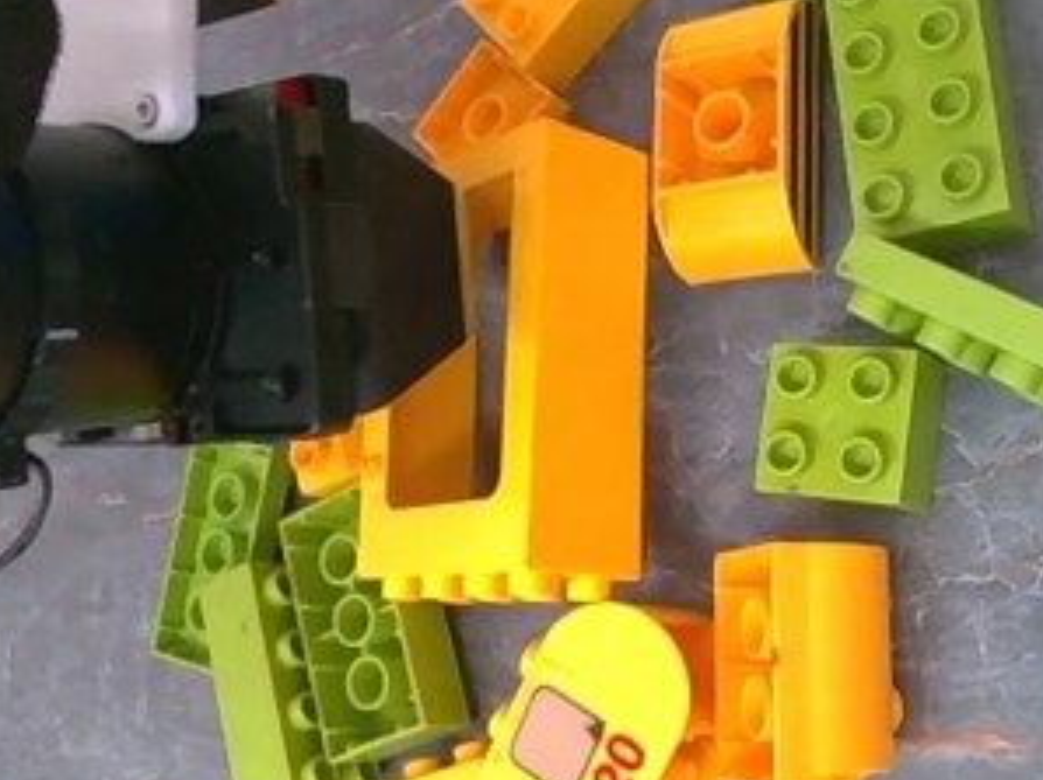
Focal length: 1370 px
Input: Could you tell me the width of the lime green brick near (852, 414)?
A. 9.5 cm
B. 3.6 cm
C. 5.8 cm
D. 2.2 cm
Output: B.
